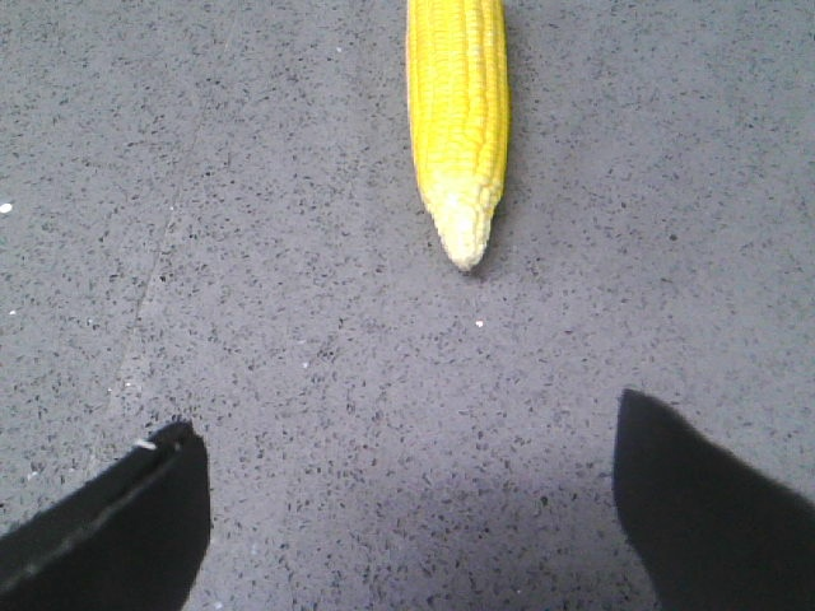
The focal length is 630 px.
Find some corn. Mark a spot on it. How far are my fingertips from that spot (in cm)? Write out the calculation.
Where the fingertips would meet: at (419, 462), depth ≈ 11.7 cm
Corn: at (461, 115), depth ≈ 27.6 cm
Forward = object depth - fingertip depth = 27.6 - 11.7 = 15.9 cm
Right of the fingertips ≈ 2.3 cm
Down from the fingertips ≈ -10.9 cm
Distance = √(forward² + right² + down²) = √(15.9² + 2.3² + (-10.9)²) = 19.4 cm
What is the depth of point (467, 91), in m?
0.28
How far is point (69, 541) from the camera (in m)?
0.08
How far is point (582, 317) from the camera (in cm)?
27.4
